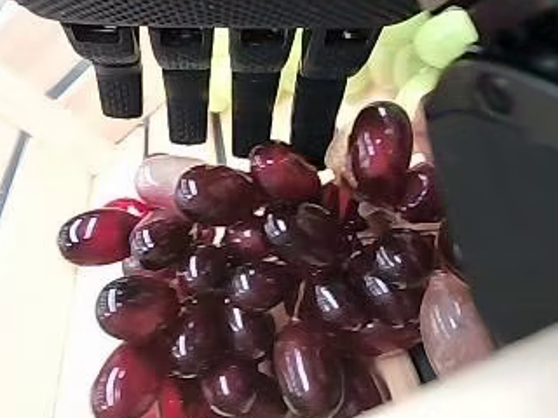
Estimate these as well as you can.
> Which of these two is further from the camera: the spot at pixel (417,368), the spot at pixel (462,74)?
The spot at pixel (417,368)
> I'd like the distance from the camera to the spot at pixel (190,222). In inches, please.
About 7.0in
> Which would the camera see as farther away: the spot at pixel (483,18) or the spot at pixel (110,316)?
The spot at pixel (110,316)
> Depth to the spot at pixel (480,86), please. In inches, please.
About 2.6in
